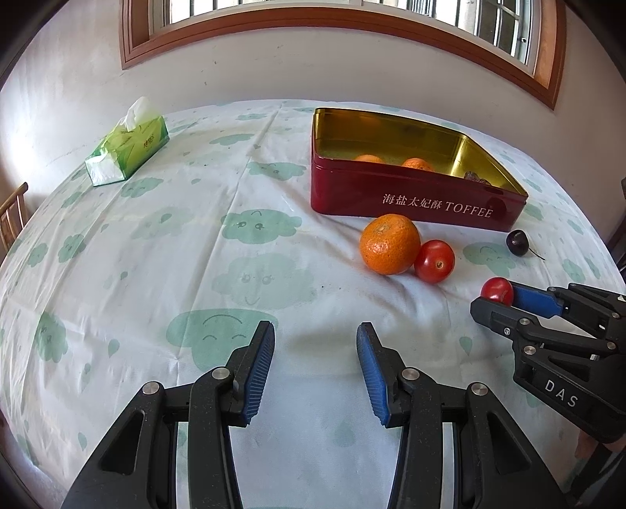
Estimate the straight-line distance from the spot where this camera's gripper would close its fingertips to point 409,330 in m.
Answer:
0.059

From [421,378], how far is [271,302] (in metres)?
0.100

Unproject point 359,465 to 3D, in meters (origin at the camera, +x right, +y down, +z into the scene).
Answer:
(0.022, 0.099, 0.087)

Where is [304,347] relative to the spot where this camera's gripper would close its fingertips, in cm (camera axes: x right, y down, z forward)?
(-0.6, 1.1, -0.1)

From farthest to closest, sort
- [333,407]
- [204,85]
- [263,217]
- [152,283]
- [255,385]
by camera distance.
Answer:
[204,85], [263,217], [152,283], [333,407], [255,385]

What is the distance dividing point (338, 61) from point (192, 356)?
0.731 m

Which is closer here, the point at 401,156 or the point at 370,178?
the point at 370,178

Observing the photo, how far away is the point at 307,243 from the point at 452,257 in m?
0.106

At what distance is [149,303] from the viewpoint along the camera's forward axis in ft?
0.457

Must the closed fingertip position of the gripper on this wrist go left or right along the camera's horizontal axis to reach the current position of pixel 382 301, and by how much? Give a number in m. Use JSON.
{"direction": "right", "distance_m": 0.044}

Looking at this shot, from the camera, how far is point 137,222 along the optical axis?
193 mm

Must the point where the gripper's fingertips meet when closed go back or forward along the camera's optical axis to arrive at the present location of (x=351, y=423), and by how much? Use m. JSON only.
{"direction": "back", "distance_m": 0.028}

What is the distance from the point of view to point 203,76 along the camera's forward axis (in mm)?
505

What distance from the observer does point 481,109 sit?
0.520 m

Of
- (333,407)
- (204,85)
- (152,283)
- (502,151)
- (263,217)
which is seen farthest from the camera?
(204,85)

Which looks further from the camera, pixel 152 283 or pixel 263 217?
pixel 263 217

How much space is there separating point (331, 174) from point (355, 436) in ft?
0.571

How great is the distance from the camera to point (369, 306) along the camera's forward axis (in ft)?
0.485

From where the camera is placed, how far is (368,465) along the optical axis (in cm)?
8.7

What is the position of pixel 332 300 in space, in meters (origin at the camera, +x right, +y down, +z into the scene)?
(0.011, 0.022, 0.150)

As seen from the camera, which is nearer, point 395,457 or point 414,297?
point 395,457

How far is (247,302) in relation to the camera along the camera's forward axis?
0.147 meters

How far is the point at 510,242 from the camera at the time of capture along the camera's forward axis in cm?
18.4

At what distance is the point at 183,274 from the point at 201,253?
2.3 centimetres

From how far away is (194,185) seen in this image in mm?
232

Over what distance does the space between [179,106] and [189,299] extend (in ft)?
2.562

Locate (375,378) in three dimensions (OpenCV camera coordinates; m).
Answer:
(0.023, 0.044, 0.084)
